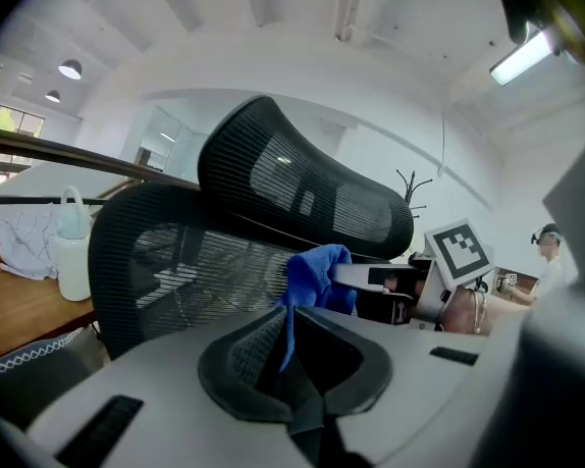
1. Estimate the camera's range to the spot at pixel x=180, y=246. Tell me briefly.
From the viewpoint of this photo, the spot at pixel x=180, y=246 is 5.1 inches away.
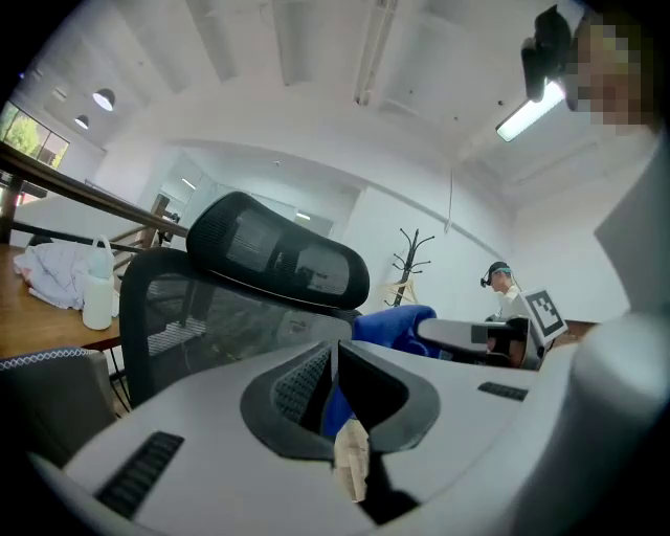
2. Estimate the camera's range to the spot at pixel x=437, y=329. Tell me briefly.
From the viewpoint of this photo, the spot at pixel x=437, y=329 is 5.6 inches away.
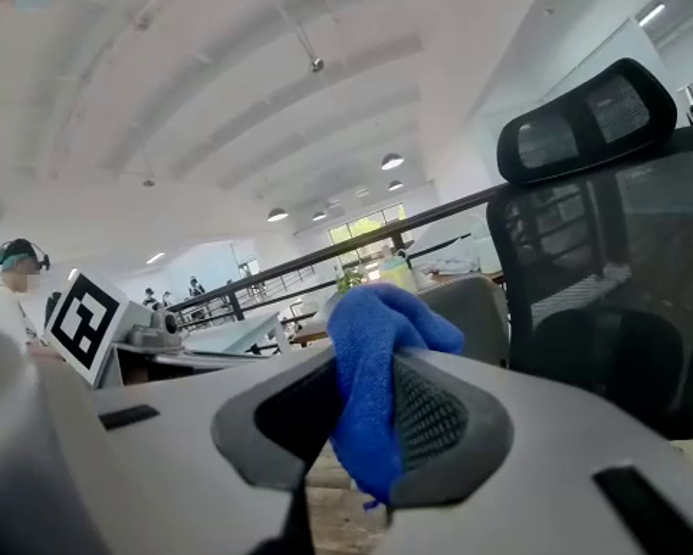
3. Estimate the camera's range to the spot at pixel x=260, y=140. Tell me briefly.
From the viewpoint of this photo, the spot at pixel x=260, y=140 is 143.5 inches away.
